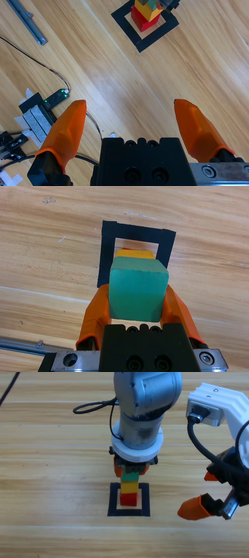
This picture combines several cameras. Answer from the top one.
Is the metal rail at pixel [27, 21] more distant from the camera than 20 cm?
Yep
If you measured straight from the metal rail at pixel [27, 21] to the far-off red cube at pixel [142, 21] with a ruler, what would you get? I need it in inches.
9.3 in
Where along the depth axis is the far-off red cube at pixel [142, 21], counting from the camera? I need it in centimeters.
28.0 cm
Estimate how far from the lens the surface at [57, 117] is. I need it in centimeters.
33.5 cm
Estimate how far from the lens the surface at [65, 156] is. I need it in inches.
3.7 in
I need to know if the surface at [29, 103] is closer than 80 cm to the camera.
Yep
